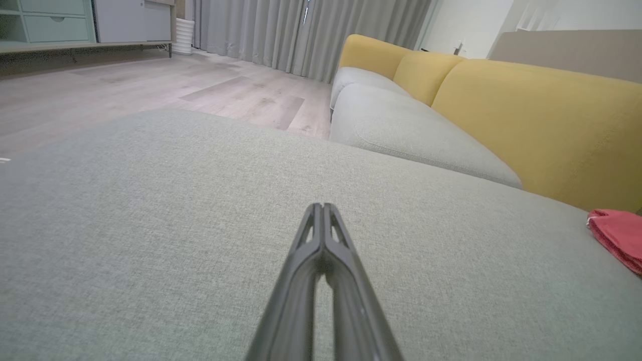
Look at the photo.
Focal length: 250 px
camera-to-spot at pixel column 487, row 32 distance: 5.4 feet.
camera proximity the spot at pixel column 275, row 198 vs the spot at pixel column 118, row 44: The spot at pixel column 275, row 198.
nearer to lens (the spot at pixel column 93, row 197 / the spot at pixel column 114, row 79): The spot at pixel column 93, row 197.
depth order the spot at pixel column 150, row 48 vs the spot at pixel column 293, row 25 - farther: The spot at pixel column 293, row 25.
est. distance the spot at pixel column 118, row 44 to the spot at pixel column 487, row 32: 8.9 feet.
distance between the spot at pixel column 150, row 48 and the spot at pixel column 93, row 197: 10.9 feet.
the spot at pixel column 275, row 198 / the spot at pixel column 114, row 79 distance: 6.5 feet.
